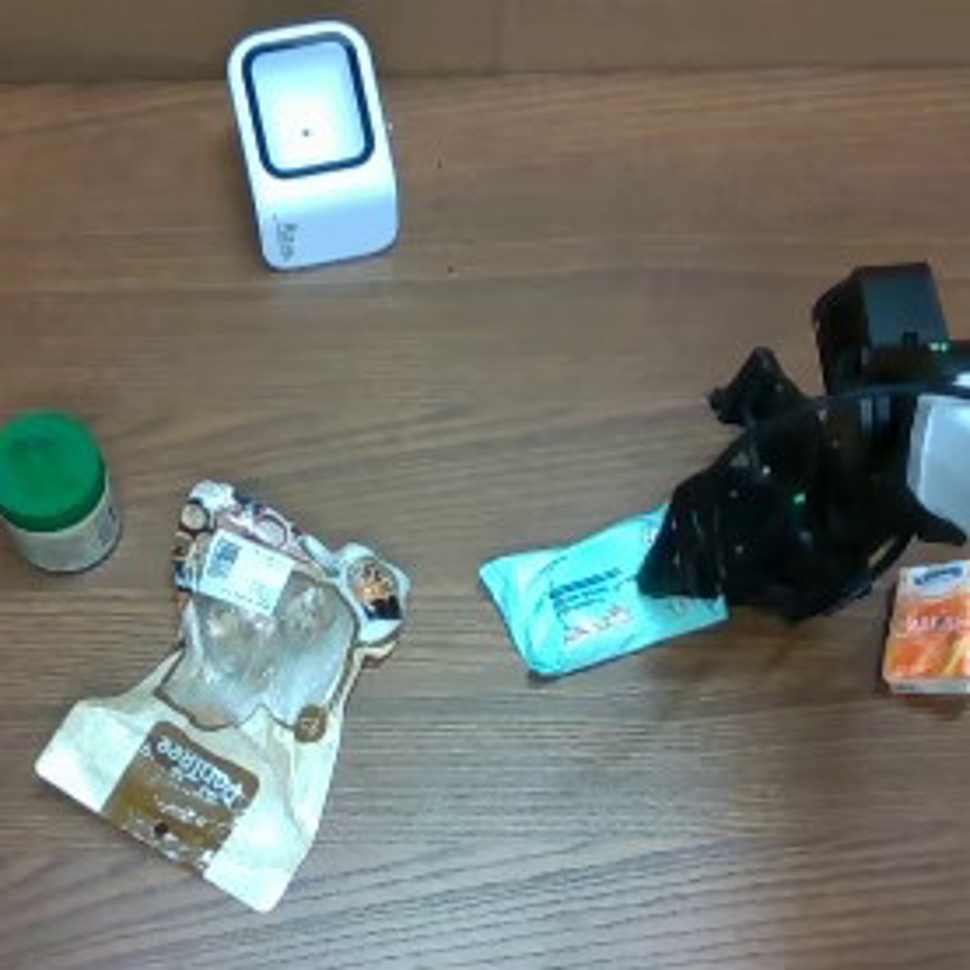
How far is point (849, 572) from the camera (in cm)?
87.4
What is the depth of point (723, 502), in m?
0.85
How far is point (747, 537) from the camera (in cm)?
85.0
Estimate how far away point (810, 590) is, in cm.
85.8
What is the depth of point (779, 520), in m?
0.83
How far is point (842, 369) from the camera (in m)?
0.80
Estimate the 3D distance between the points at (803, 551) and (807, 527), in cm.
1.6
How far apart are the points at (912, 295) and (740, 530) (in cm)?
14.7
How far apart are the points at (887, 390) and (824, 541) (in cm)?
12.4
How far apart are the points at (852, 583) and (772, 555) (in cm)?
6.1
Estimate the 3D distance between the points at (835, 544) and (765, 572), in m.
0.05
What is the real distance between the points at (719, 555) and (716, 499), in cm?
3.2
